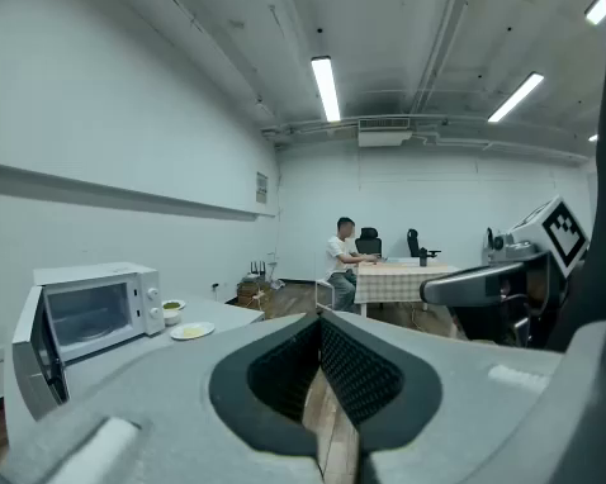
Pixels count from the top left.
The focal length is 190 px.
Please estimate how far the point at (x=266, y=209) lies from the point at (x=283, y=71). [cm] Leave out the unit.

243.6

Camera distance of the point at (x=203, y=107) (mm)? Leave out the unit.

1898

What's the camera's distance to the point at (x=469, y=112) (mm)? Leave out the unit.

2483

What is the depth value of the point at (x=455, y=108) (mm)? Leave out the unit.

2495

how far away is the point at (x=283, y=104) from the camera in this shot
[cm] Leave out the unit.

279.6

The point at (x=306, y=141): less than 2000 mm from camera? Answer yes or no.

no

